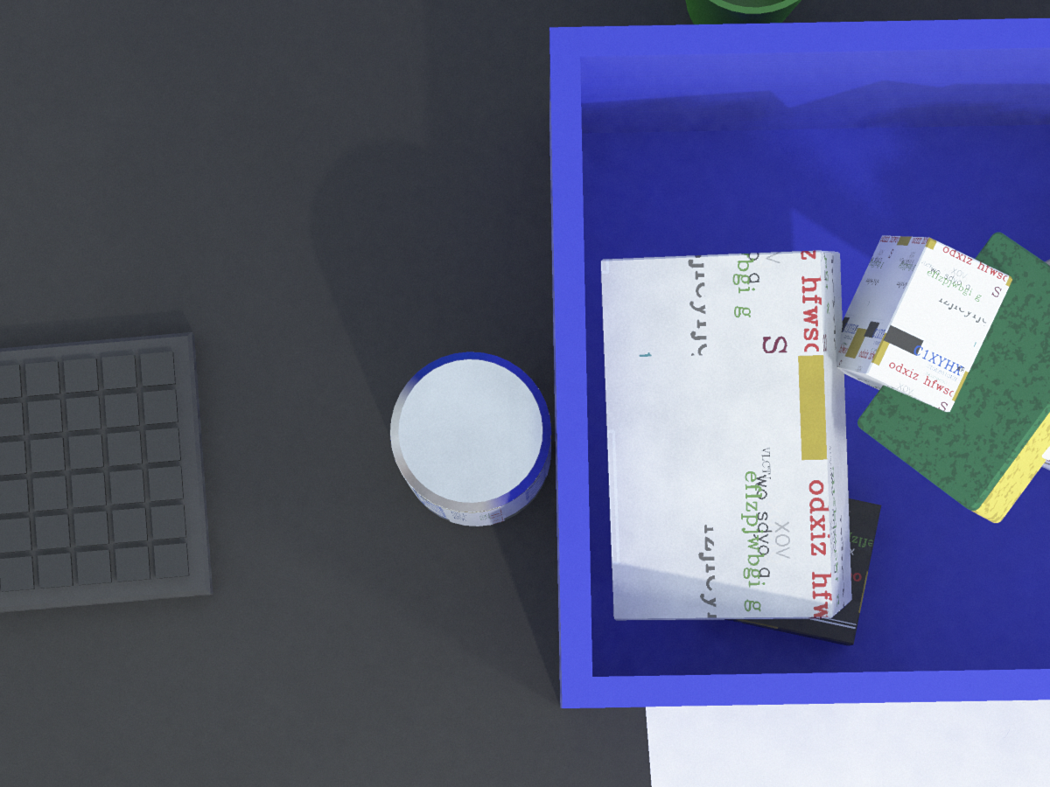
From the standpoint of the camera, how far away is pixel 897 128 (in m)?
1.39

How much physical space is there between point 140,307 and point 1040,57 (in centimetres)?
46.0

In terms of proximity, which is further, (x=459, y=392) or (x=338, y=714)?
(x=338, y=714)

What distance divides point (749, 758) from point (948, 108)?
33.2 cm

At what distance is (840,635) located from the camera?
133.8cm

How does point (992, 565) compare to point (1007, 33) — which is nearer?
point (1007, 33)

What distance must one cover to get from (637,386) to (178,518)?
25.6cm

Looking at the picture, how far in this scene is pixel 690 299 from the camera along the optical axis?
1238 mm

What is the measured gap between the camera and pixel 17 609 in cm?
135.9

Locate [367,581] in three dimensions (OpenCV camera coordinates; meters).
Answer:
(-0.078, 0.093, 1.372)

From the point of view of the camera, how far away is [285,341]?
1385 mm

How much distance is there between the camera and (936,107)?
134.7 cm

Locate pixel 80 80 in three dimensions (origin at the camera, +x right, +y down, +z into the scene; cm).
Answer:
(-22.5, -15.9, 140.1)

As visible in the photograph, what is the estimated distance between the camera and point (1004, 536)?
53.88 inches

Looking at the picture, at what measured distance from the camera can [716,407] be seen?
1.24m

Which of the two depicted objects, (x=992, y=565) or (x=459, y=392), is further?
(x=992, y=565)

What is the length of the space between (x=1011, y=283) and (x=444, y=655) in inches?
13.55

